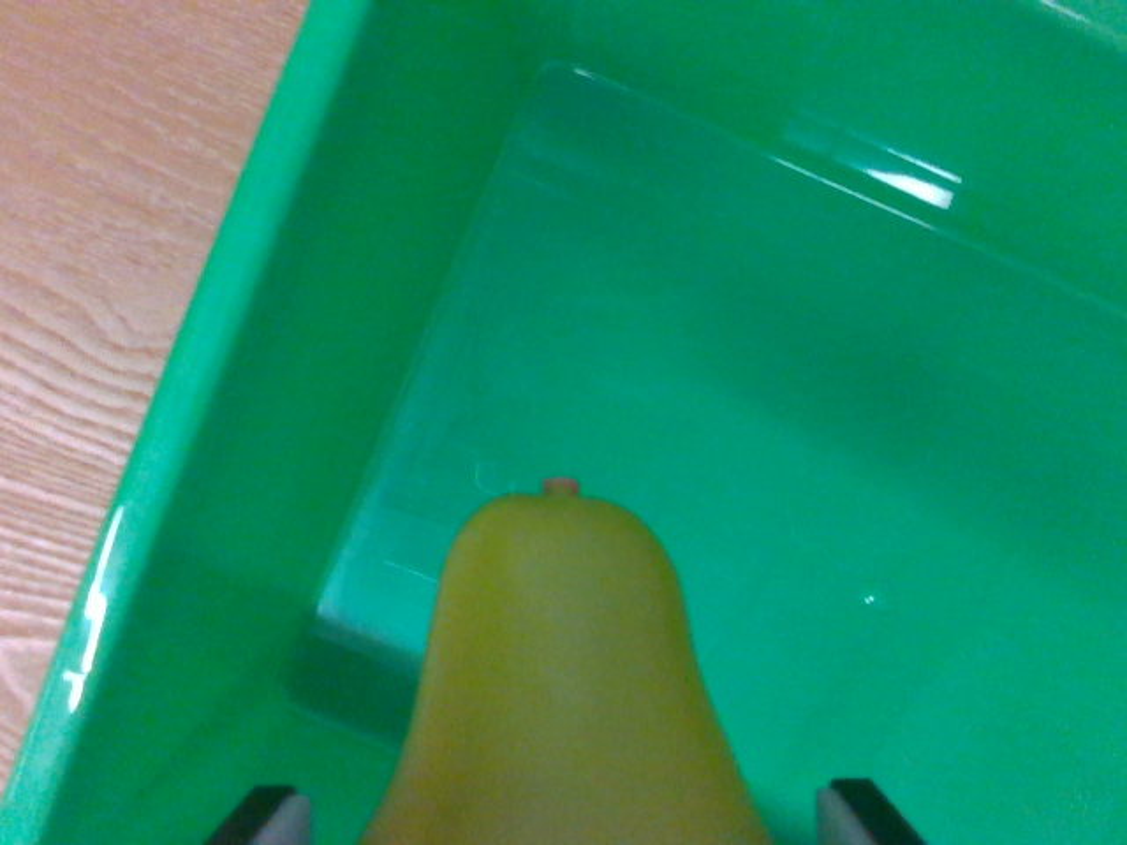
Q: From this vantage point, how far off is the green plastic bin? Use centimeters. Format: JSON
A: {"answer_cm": 34.7}
